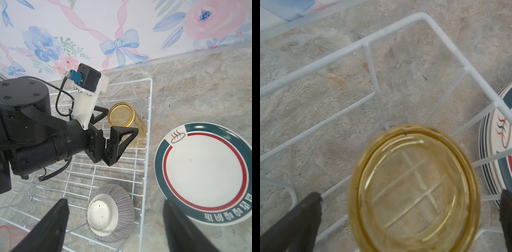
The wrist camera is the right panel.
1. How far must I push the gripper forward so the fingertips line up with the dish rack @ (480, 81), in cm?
3.6 centimeters.
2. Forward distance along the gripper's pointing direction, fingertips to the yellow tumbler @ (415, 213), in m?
0.049 meters.
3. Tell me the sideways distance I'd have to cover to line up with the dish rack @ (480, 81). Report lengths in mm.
45 millimeters to the right.
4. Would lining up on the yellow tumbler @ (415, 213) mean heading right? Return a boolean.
True
